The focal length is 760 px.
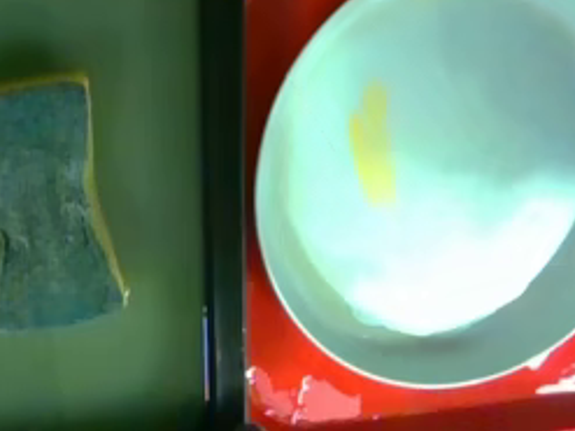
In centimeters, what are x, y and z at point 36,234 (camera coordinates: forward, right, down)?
(27.2, -9.4, 0.7)

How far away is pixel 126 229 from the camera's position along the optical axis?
1.002 ft

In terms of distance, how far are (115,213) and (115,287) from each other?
0.032 metres

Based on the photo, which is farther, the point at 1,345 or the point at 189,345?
the point at 189,345

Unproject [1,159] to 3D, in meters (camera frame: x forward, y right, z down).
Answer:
(0.261, -0.104, -0.020)

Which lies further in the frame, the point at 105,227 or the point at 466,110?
the point at 466,110

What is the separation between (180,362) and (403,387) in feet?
0.358

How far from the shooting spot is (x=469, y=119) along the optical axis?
0.347m

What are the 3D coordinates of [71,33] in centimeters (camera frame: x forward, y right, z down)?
(28.0, -8.3, -7.0)

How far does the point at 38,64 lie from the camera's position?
0.913 feet

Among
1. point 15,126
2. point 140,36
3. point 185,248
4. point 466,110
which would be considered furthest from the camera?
point 466,110

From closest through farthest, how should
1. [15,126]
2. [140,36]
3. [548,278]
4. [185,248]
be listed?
1. [15,126]
2. [140,36]
3. [185,248]
4. [548,278]

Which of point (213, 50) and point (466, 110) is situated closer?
point (213, 50)

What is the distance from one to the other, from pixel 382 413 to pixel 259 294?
8.9cm

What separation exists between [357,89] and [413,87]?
2.5 cm

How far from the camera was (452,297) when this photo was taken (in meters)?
0.366

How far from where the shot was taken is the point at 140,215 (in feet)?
1.005

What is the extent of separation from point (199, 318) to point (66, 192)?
0.086 m

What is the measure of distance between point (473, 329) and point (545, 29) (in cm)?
13.7

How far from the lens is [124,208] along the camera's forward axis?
0.303 meters

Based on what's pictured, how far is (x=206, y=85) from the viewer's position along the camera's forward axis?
297 mm

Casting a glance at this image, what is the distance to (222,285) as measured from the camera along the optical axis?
0.308 metres

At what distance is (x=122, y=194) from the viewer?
0.302 metres
